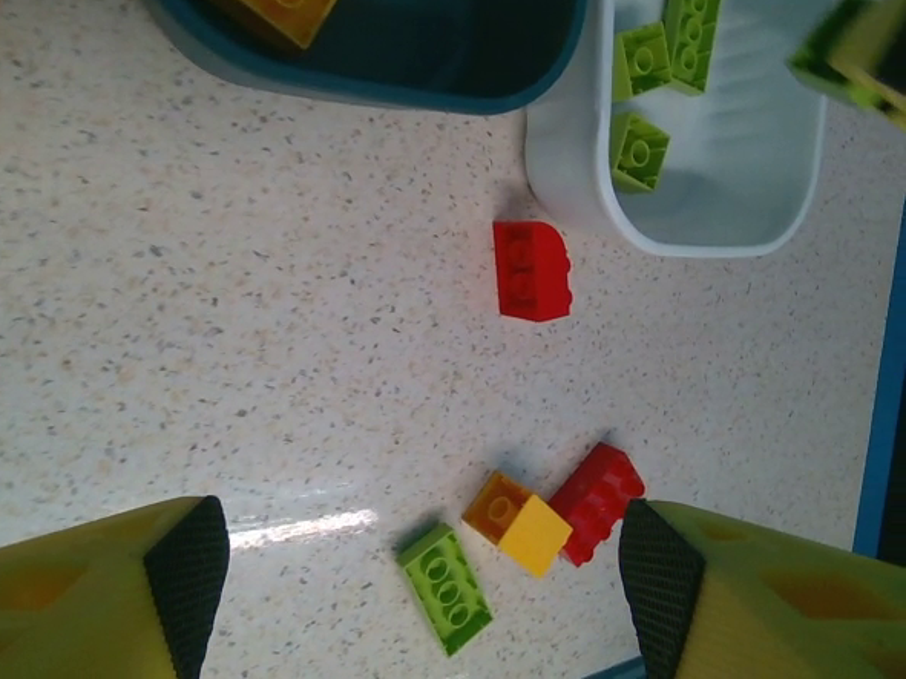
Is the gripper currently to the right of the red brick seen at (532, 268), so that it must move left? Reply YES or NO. NO
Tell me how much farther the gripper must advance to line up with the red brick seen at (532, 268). 7.6 in
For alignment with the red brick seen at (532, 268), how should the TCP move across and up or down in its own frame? 2.0 in to the right, 1.5 in down
